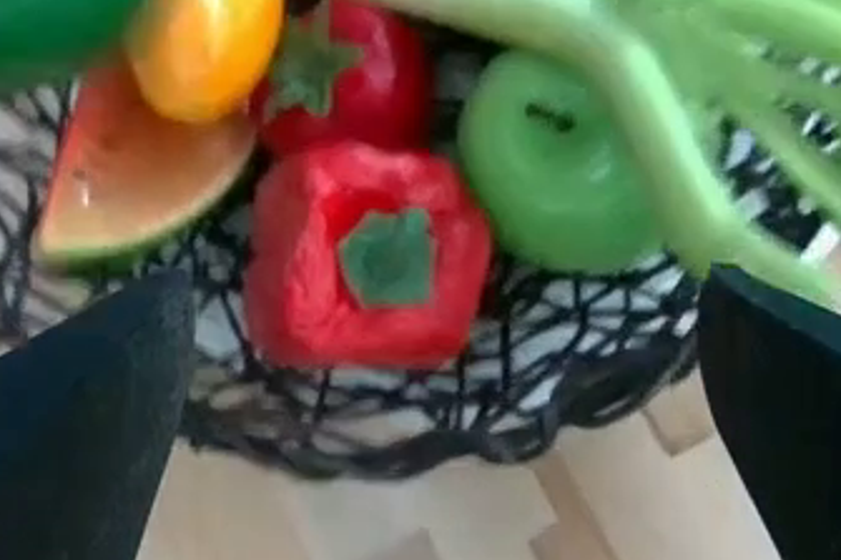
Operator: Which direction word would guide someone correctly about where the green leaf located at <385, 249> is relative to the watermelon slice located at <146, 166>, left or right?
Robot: Right
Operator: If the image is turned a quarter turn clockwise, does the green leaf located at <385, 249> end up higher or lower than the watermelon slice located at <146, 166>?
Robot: Lower
